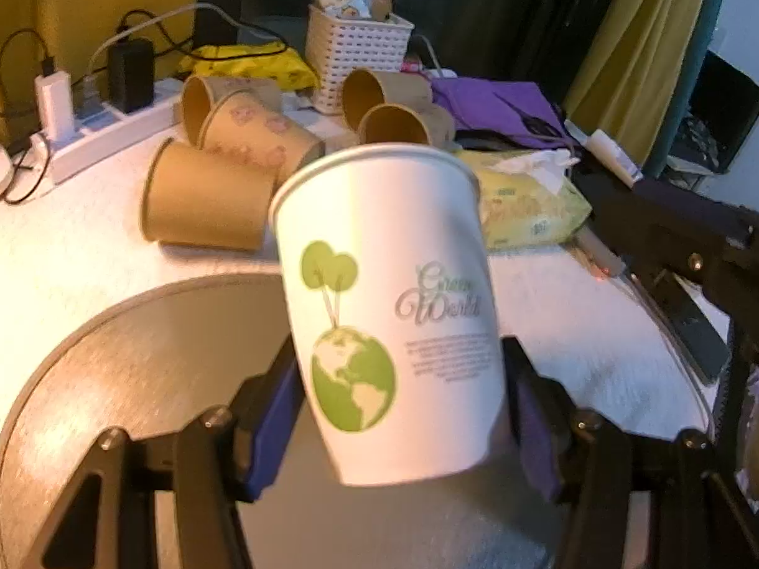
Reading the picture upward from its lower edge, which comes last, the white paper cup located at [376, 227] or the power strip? the power strip
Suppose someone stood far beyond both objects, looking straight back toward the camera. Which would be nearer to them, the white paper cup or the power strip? the power strip
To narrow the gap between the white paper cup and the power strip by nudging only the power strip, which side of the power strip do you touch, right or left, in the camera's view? left
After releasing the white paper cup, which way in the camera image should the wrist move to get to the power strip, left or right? left
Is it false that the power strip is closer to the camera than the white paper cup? yes
